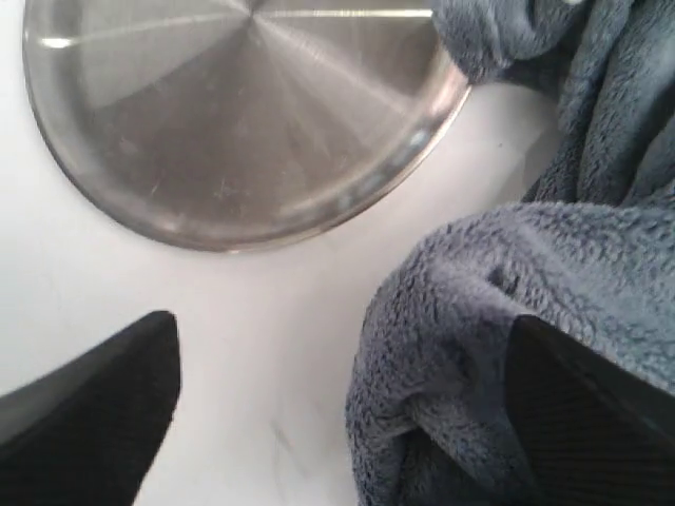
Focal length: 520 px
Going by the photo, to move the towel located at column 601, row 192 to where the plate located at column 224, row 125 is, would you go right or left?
left
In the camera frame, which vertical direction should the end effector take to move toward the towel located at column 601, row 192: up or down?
up
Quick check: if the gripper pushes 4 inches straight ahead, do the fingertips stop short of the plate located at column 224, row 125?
yes
